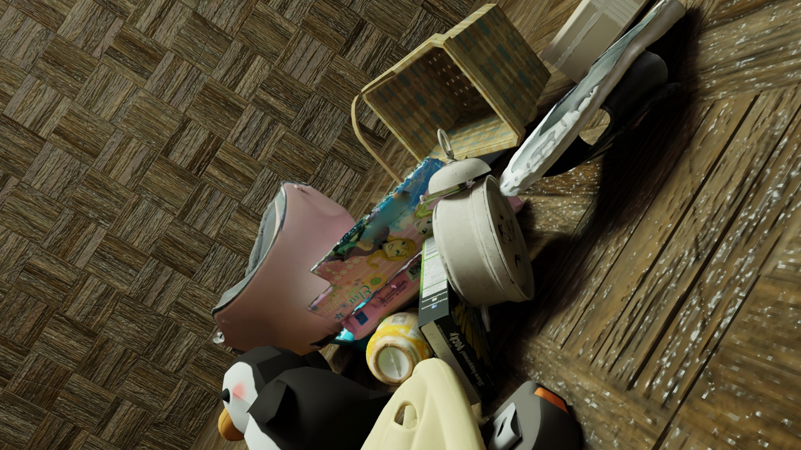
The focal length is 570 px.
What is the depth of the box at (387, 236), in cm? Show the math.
Opposite edges: (444, 162), (317, 316)
Real size ≈ 20.5 cm
Size in the image = √((444 - 317)² + (316 - 162)²) = 200 px
Depth = focal length × real size / size in the image = 570 × 20.5 / 200 = 58.4 cm
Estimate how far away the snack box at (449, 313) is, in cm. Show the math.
Opposite edges: (429, 238), (486, 403)
Real size ≈ 14.7 cm
Size in the image = √((486 - 429)² + (403 - 238)²) = 175 px
Depth = focal length × real size / size in the image = 570 × 14.7 / 175 = 47.9 cm
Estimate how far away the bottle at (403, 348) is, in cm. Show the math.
Opposite edges: (367, 364), (418, 317)
Real size ≈ 7.2 cm
Size in the image = √((418 - 367)² + (364 - 317)²) = 69 px
Depth = focal length × real size / size in the image = 570 × 7.2 / 69 = 59.5 cm
